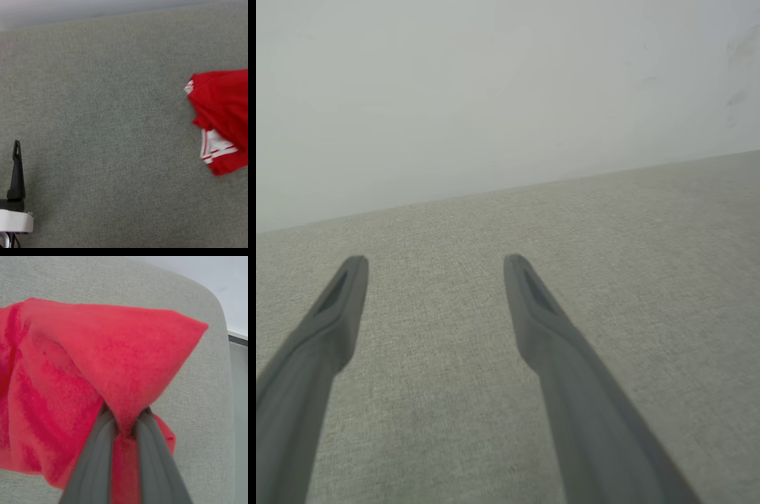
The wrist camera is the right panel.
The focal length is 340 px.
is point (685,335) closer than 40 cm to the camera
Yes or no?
Yes
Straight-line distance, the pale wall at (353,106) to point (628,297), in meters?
About 0.438 m
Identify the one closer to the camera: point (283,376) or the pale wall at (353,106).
Point (283,376)
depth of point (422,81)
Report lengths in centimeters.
About 47.3 cm
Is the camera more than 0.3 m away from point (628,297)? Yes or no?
No
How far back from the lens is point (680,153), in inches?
About 28.2 in
